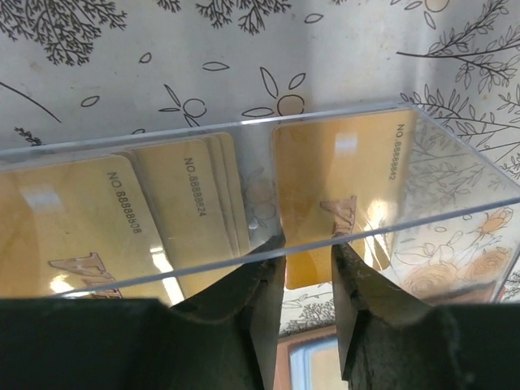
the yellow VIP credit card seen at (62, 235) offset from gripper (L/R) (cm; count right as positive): -8
